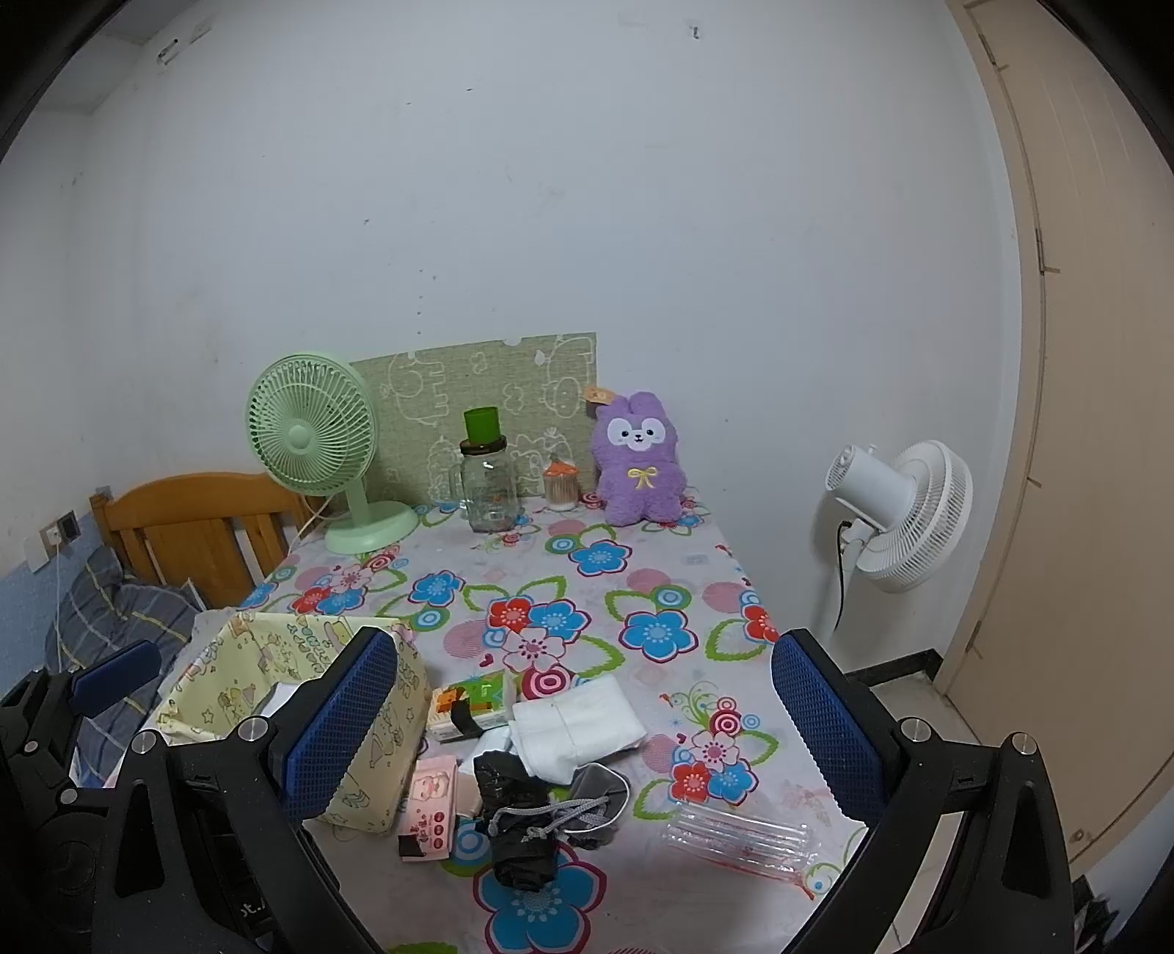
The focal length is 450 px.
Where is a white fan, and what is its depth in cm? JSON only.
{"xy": [910, 505], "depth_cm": 63.3}
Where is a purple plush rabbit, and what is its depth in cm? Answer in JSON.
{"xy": [633, 442], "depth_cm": 69.3}
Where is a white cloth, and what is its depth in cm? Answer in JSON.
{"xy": [569, 730], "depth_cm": 29.1}
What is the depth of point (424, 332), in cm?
71.6
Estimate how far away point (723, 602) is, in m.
0.495
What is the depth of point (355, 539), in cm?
67.5
